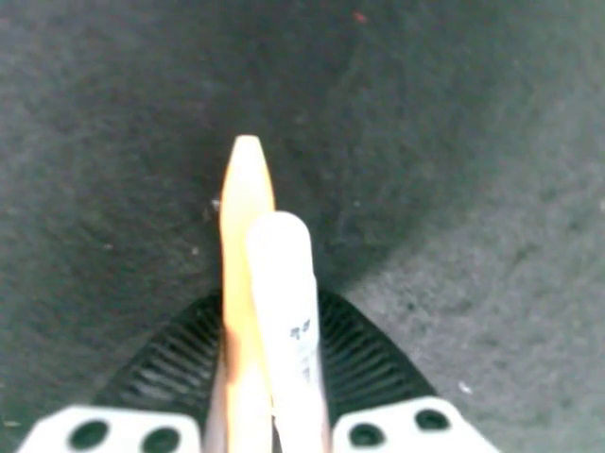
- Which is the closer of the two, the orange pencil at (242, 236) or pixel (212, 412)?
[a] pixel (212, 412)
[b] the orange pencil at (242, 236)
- a
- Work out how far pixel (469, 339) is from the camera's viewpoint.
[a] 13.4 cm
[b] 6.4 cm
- a
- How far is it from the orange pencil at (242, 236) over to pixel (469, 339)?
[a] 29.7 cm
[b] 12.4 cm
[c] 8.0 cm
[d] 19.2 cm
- c
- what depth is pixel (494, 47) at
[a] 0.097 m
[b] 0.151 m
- a
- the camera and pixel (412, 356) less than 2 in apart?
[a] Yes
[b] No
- b
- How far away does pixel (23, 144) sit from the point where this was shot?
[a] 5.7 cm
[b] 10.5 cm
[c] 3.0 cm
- b
